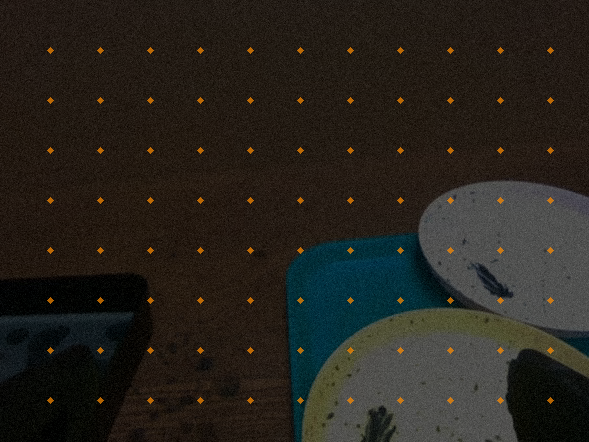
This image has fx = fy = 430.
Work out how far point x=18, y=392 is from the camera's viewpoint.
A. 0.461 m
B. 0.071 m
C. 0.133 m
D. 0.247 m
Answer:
B. 0.071 m
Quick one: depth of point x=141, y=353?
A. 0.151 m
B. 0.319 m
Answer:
B. 0.319 m
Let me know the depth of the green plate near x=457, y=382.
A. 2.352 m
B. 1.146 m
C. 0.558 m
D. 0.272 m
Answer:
D. 0.272 m
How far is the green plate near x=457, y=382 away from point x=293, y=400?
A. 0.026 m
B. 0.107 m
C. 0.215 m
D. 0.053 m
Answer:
B. 0.107 m
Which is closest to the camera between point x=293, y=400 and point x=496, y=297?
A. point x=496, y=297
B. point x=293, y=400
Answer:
B. point x=293, y=400
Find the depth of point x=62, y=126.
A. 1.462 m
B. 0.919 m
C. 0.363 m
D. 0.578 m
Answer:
D. 0.578 m
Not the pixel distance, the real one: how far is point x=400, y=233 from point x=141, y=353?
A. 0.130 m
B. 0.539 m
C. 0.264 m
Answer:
C. 0.264 m
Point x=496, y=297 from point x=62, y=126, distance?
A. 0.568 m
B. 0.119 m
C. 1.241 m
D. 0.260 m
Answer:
A. 0.568 m
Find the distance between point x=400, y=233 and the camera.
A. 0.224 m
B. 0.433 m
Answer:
B. 0.433 m
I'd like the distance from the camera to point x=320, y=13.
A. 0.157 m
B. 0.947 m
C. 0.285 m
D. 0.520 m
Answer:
D. 0.520 m
